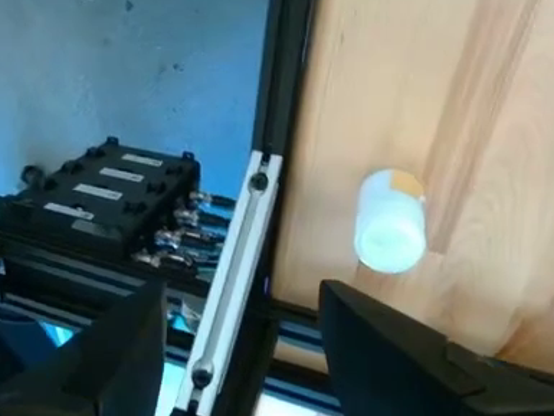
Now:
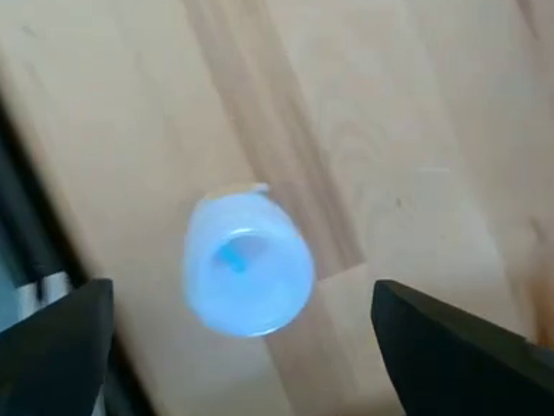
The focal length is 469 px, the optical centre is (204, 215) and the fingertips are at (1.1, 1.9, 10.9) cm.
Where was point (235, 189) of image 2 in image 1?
[406, 186]
